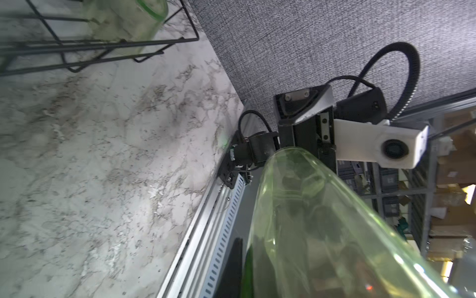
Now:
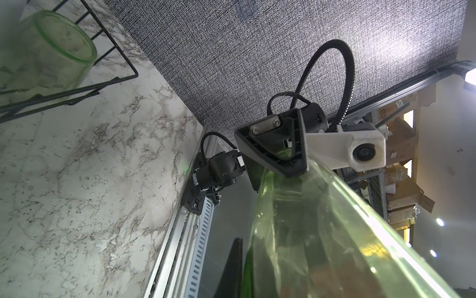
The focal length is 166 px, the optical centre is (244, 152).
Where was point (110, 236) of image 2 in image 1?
[159, 187]
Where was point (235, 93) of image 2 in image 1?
[282, 74]
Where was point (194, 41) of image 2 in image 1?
[249, 14]
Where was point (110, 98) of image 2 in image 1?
[169, 62]
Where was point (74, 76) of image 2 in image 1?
[146, 32]
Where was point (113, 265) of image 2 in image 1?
[159, 212]
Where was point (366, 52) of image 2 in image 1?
[454, 38]
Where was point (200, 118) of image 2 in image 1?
[241, 97]
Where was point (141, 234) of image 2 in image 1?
[183, 192]
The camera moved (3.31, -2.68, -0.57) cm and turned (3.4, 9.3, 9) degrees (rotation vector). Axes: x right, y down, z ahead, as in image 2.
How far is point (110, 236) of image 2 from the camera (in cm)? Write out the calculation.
Match in image 1: (159, 187)
Lens distortion: small, but non-square pixels can throw off triangulation
Depth by eye ≈ 27.2 cm
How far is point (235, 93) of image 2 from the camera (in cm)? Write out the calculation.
Match in image 1: (282, 74)
Lens distortion: small, but non-square pixels can throw off triangulation
Depth by eye ≈ 67.6 cm
